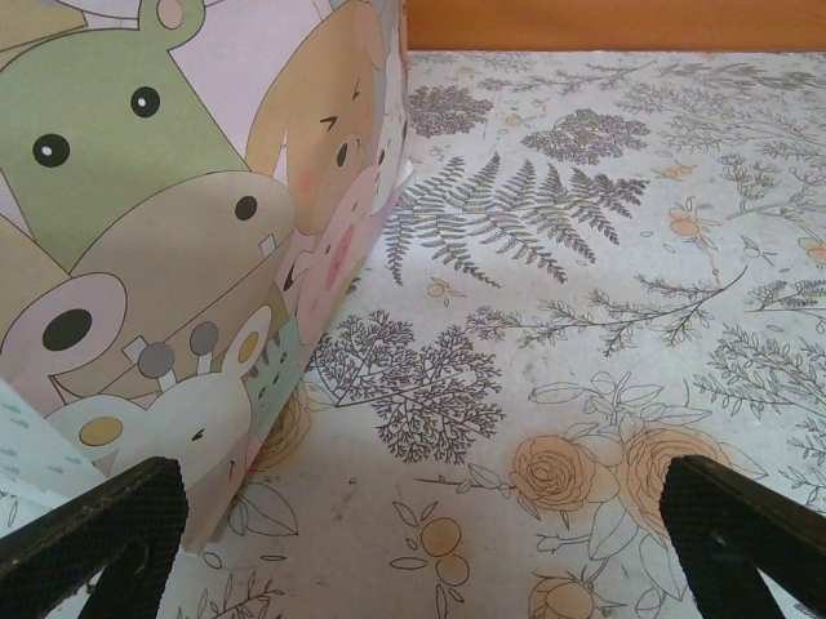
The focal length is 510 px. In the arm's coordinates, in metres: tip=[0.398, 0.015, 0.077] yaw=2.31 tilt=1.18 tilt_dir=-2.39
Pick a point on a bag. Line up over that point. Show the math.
Bag: at (168, 245)
Going straight down, the gripper lands at: (429, 576)
Error right in the picture: about -0.051 m
Error up in the picture: about 0.038 m
Picture right, in the arm's axes = (cos(yaw), sin(yaw)) = (cos(2.31), sin(2.31)) = (-0.674, 0.739)
Picture up, in the arm's axes = (-sin(yaw), cos(yaw)) = (-0.739, -0.674)
Move = error right * picture right + error up * picture up = -0.051 * (-0.674, 0.739) + 0.038 * (-0.739, -0.674) = (0.006, -0.063) m
Goal = tip + move = (0.398, 0.015) + (0.006, -0.063) = (0.404, -0.048) m
Distance to move = sqrt(0.006^2 + (-0.063)^2) = 0.063 m
Lined up before the move (within 0.02 m)? 0.063 >= 0.02, so no
